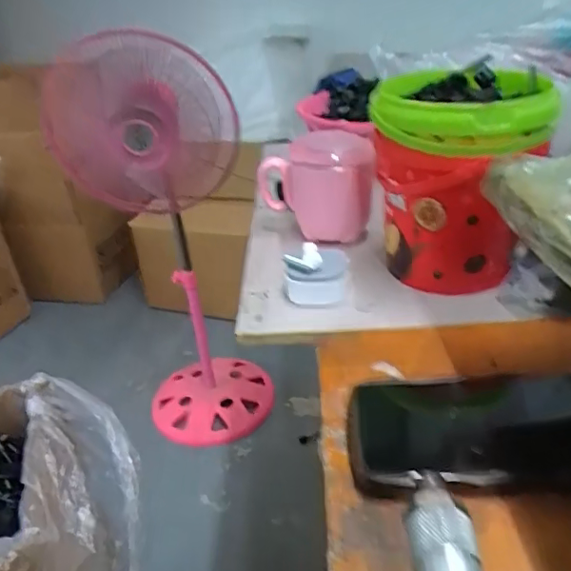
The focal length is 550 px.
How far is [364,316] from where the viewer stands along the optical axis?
0.439 meters

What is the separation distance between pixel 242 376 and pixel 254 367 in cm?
4.9

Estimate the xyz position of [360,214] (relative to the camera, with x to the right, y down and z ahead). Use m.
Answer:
(0.076, -0.072, 0.559)

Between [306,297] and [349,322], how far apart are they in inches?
1.58

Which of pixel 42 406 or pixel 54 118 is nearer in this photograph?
pixel 42 406

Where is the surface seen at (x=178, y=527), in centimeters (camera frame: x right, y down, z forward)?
(-21.8, 49.3, 111.8)

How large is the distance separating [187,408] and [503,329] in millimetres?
1058

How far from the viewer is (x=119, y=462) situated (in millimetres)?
812

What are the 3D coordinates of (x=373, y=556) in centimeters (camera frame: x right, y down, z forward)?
(4.2, 12.8, 25.9)

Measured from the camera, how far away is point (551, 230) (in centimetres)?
25.3

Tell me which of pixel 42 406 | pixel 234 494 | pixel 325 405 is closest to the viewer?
pixel 325 405

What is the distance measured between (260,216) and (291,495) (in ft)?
2.409

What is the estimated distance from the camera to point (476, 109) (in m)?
0.361

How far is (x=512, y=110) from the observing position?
0.359 meters

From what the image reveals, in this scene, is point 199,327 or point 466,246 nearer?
point 466,246

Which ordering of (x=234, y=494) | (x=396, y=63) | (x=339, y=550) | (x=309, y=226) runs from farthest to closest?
(x=234, y=494) > (x=309, y=226) > (x=396, y=63) > (x=339, y=550)

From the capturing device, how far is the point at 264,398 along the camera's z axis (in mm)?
1353

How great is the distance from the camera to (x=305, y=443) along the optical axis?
1.237 metres

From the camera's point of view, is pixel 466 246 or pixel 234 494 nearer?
pixel 466 246

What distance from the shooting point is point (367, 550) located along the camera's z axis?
0.860 feet

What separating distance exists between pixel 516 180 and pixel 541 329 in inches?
5.44

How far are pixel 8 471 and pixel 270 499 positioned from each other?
21.30 inches

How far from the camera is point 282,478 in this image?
1173mm
